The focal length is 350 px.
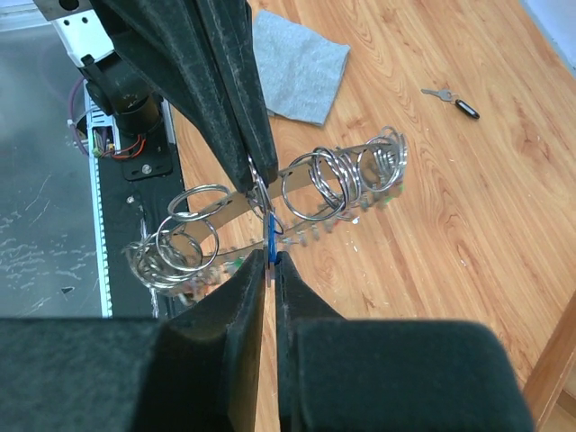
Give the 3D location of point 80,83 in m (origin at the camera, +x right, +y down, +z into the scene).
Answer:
(-0.340, -0.217, 0.576)

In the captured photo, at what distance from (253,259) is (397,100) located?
542 millimetres

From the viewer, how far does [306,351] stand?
0.032 m

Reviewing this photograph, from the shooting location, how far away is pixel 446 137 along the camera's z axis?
0.565 meters

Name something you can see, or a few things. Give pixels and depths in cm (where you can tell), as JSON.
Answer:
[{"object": "blue-tagged key", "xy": [270, 238]}, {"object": "black-tagged key", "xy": [467, 109], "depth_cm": 57.7}, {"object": "grey cloth", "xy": [301, 63], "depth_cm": 57.8}]

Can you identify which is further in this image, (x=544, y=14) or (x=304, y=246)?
(x=544, y=14)

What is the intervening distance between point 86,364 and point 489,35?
82.5 centimetres

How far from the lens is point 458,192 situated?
20.80 inches

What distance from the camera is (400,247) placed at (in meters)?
0.492

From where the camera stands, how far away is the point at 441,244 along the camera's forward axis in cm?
49.6

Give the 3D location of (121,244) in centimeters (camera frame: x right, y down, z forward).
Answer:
(-22.4, 4.1, 47.5)

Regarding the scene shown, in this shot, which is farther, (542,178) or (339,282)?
(542,178)

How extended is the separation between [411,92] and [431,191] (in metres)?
0.188

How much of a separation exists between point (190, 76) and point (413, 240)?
0.460 metres

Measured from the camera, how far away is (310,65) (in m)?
0.580

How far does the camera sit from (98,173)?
514 millimetres

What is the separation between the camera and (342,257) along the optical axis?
48.3 cm

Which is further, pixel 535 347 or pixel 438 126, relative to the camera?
pixel 438 126
